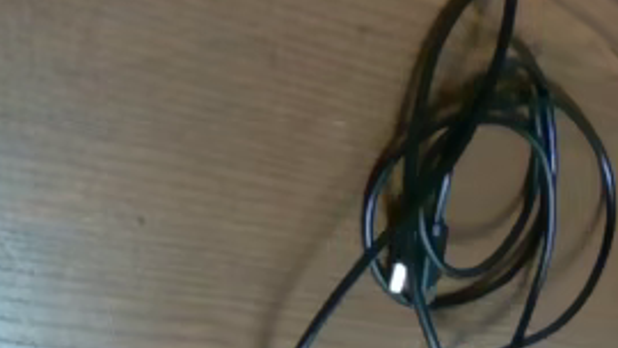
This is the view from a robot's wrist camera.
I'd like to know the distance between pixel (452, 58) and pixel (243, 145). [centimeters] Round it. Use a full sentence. A straight line from pixel (452, 58) to pixel (243, 145) would be 10 cm long.
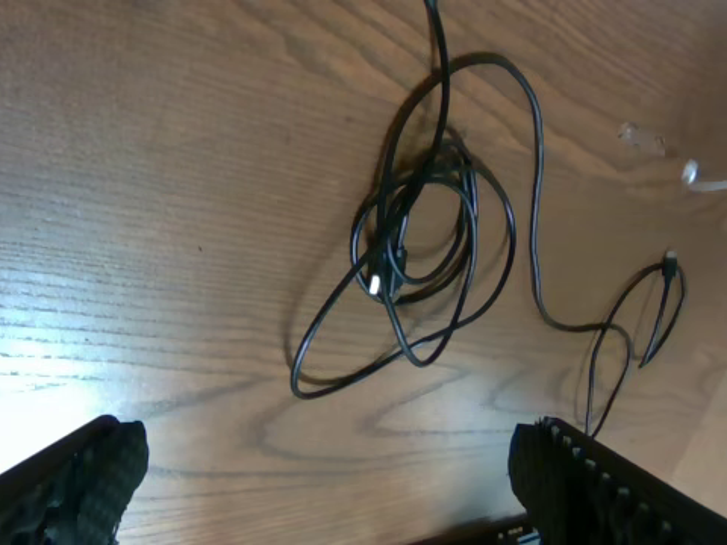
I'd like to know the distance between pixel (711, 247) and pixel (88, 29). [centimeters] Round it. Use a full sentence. A straight line from pixel (711, 247) to pixel (88, 29) would be 67 cm long.
